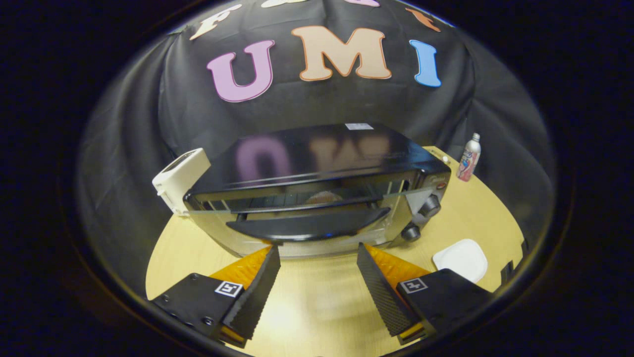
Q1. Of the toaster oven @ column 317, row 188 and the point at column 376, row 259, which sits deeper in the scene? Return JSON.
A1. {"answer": "toaster oven @ column 317, row 188"}

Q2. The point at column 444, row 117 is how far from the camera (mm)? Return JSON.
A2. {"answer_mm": 589}

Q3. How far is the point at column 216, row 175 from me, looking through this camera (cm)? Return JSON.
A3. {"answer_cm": 19.1}

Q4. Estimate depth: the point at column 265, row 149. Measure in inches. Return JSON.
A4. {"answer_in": 9.6}

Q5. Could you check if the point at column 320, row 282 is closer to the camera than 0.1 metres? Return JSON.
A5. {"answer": false}

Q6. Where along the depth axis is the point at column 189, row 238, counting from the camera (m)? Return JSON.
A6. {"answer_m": 0.276}

